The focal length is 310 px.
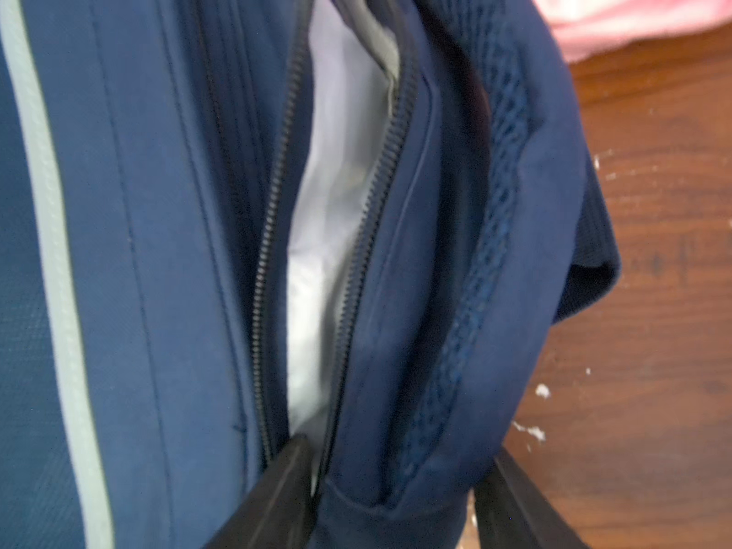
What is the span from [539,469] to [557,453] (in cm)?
1.0

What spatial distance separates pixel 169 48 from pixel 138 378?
8.1 centimetres

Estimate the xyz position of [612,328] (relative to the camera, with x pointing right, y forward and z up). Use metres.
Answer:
(0.113, 0.140, -0.023)

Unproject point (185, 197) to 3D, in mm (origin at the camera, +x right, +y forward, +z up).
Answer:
(-47, 80, 18)

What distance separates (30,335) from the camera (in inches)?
3.70

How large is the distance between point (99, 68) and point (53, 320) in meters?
0.064

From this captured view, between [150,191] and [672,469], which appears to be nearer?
[150,191]

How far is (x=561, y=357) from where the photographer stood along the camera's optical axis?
0.468 ft

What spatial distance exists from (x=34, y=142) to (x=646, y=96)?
21.7 centimetres

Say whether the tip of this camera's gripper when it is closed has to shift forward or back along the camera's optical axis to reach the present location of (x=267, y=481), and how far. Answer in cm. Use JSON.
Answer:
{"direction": "back", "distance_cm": 2.1}

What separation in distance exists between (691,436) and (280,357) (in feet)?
0.553

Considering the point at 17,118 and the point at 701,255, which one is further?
the point at 701,255

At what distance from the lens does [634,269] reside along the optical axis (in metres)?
0.135

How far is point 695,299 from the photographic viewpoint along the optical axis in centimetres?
13.0

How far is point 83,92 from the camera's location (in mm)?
82

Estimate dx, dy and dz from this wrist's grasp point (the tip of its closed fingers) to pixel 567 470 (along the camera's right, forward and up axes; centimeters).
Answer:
(8.6, 3.8, -2.9)

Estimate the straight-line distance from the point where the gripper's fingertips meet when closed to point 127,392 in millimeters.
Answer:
71

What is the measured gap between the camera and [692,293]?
13.0 cm

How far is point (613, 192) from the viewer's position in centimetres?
13.1

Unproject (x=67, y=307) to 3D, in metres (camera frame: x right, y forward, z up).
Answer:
(-0.082, 0.085, -0.008)

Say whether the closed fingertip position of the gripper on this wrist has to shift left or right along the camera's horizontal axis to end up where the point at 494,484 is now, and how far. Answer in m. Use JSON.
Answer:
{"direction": "right", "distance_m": 0.027}

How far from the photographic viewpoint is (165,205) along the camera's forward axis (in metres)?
0.080

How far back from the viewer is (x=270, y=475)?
7.6cm

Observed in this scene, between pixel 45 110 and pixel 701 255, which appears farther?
pixel 701 255

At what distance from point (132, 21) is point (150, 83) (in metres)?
0.015
